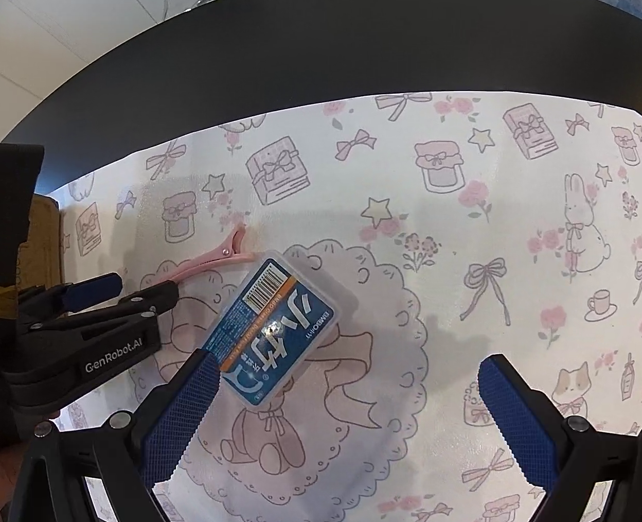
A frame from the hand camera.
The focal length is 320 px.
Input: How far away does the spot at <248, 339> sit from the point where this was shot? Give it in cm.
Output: Somewhere near 16.7 centimeters.
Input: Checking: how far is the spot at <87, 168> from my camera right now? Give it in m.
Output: The depth is 0.241 meters.
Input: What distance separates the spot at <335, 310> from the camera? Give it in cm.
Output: Roughly 16.4 centimeters.
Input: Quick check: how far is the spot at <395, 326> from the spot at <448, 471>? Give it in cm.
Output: Around 11.3 centimeters.
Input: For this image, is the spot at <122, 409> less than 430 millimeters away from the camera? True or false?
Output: True.
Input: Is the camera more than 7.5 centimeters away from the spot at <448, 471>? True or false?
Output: True.
